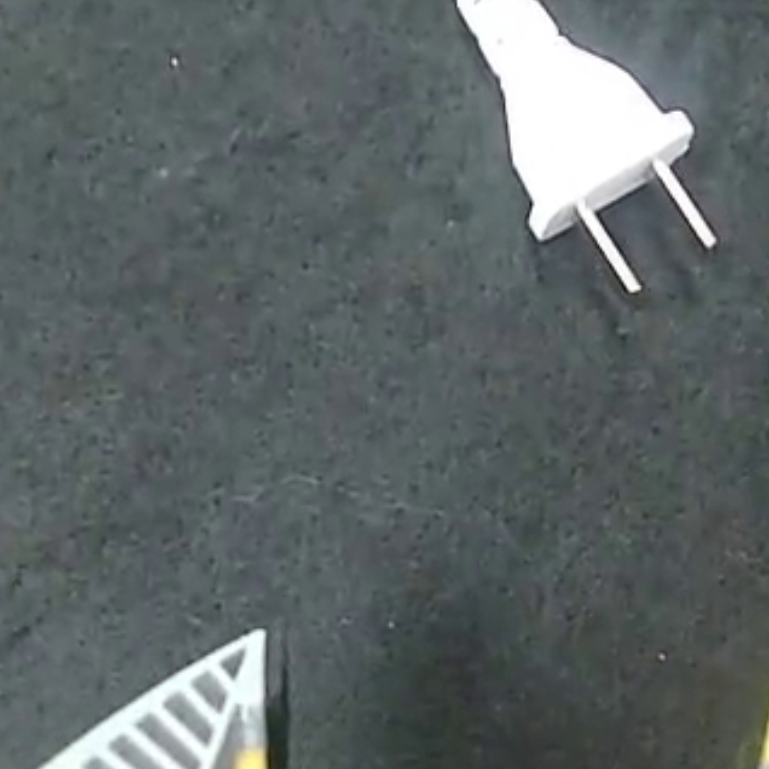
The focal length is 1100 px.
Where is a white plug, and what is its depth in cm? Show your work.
Position in the image: (593, 136)
Opposite edges: (511, 145), (651, 99)
Span in the image = √((651 - 511)² + (145 - 99)²) = 147 px
Actual span ≈ 2.0 cm
Distance from the camera = focal length · actual span / span in the image = 1100 · 2.0 / 147 = 15.0 cm
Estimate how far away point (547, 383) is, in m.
0.162
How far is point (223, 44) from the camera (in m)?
0.165
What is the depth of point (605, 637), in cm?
15.9
